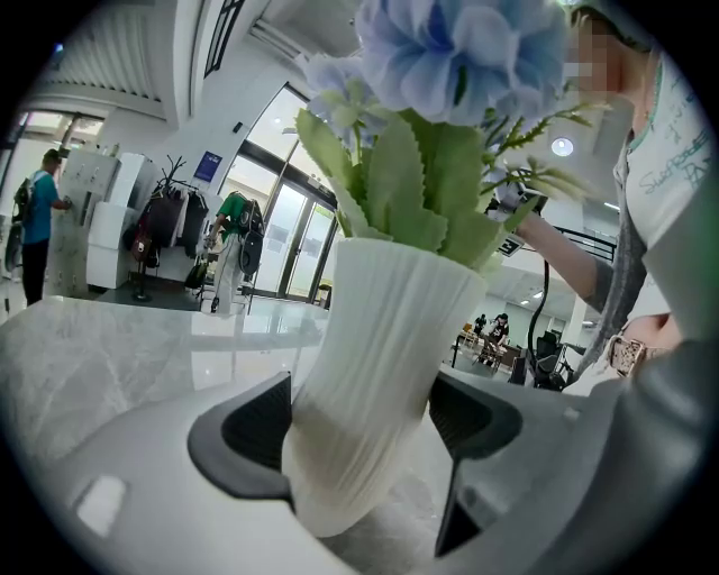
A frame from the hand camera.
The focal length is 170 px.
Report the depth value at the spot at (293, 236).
Around 333.1 centimetres.
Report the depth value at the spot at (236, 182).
Around 227.1 centimetres.
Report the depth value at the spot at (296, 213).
Around 322.6 centimetres.
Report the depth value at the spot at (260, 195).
Around 264.1 centimetres.
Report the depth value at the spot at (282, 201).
Around 295.7 centimetres.
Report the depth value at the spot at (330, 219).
Around 382.5 centimetres.
